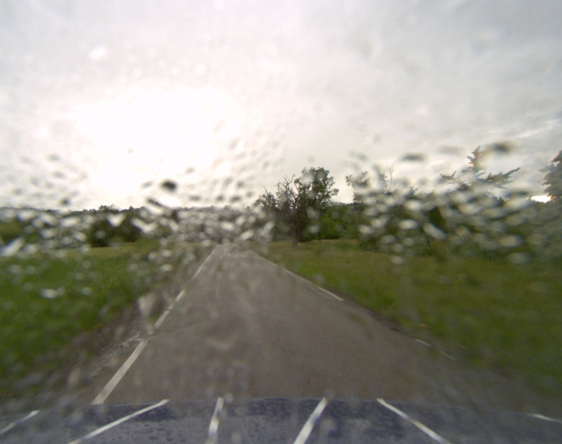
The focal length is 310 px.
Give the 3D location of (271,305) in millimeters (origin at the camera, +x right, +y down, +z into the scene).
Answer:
(-304, 2308, 8506)

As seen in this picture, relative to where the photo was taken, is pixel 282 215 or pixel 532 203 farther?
pixel 282 215

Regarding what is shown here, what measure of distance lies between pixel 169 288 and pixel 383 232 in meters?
21.3

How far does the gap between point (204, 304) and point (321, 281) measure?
5.05 m

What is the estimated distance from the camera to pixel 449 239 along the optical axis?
102 feet

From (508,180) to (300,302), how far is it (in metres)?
27.1

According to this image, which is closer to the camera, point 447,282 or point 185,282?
point 447,282

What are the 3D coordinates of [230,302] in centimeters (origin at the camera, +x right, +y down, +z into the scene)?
(-151, 237, 887)

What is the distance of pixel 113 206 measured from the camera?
67.3 m

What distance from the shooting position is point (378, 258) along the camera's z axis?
23.1 m

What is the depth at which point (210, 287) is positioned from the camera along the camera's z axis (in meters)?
10.5

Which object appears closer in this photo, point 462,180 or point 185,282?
point 185,282

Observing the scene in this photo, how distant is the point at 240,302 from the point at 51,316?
202 inches

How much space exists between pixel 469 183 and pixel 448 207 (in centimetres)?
292

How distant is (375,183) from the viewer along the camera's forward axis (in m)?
30.3

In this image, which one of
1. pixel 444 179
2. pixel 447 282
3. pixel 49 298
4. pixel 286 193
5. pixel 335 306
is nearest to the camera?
pixel 49 298

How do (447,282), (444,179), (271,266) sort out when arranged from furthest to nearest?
(444,179)
(271,266)
(447,282)

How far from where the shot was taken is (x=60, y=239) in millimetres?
65803

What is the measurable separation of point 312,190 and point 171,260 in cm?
2482

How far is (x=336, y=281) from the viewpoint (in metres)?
9.81

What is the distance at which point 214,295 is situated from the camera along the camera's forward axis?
910 centimetres

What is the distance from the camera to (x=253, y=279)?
1406cm

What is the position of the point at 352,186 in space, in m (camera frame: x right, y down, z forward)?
(6.61, -3.35, 32.57)
